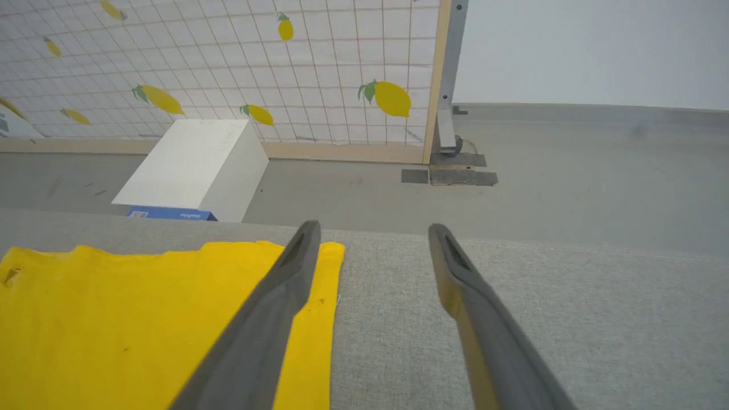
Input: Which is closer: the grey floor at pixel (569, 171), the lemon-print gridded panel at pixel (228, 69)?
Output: Depth-wise, of the grey floor at pixel (569, 171) and the lemon-print gridded panel at pixel (228, 69), the nearer is the lemon-print gridded panel.
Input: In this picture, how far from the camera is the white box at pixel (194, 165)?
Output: The depth of the white box at pixel (194, 165) is 65.3 cm.
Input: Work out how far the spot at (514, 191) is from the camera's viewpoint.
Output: The distance from the camera to the spot at (514, 191) is 71.8 cm.
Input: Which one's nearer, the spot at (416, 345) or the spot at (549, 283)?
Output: Of the spot at (549, 283) and the spot at (416, 345), the one nearer the lens is the spot at (416, 345).
